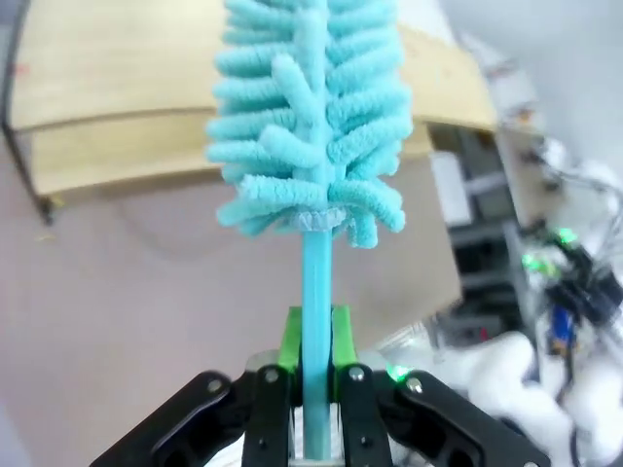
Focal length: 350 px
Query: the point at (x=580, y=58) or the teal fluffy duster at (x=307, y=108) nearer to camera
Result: Going with the teal fluffy duster at (x=307, y=108).
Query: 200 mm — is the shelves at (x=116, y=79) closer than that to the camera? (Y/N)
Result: N
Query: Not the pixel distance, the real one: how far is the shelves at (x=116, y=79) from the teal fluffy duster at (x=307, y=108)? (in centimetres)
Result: It comes to 27.1 cm.
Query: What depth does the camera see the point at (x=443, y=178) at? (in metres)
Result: It's 1.817 m away.
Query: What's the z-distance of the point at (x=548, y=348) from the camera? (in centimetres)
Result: Somewhere near 167.8 cm.
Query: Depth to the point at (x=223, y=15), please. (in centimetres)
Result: The camera is 33.4 cm from the point at (x=223, y=15).
